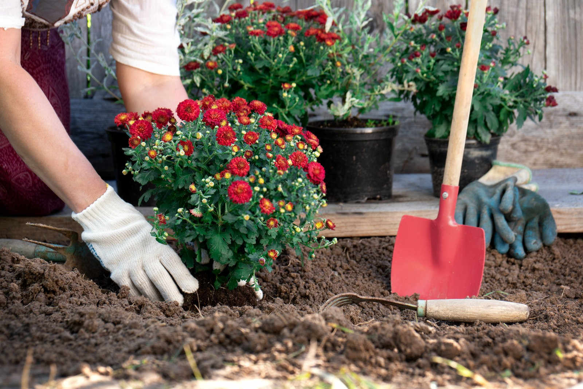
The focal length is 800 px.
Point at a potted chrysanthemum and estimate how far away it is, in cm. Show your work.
Pixel: (229, 185)
Opposite edges: (126, 122), (327, 246)
Size in the image = sqrt((327 - 126)^2 + (246 - 122)^2) = 236 px
True size ≈ 33.0 cm
Depth = focal length * true size / size in the image = 800 * 33.0 / 236 = 111.9 cm
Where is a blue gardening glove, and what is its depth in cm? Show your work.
Pixel: (529, 225)
Opposite edges: (512, 256), (542, 196)
Size in the image = sqrt((542 - 512)^2 + (256 - 196)^2) = 67 px
True size ≈ 11.9 cm
Depth = focal length * true size / size in the image = 800 * 11.9 / 67 = 142.1 cm
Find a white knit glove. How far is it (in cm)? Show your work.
Pixel: (133, 250)
Opposite edges: (87, 207), (183, 299)
Size in the image = sqrt((183 - 87)^2 + (299 - 207)^2) = 133 px
True size ≈ 19.6 cm
Depth = focal length * true size / size in the image = 800 * 19.6 / 133 = 117.9 cm
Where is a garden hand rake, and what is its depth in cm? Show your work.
Pixel: (446, 308)
Opposite edges: (323, 303), (526, 314)
Size in the image = sqrt((526 - 323)^2 + (314 - 303)^2) = 203 px
True size ≈ 28.9 cm
Depth = focal length * true size / size in the image = 800 * 28.9 / 203 = 113.9 cm
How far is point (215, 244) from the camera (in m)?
1.097
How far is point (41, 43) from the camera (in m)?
1.435
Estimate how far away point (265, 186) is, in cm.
109.7
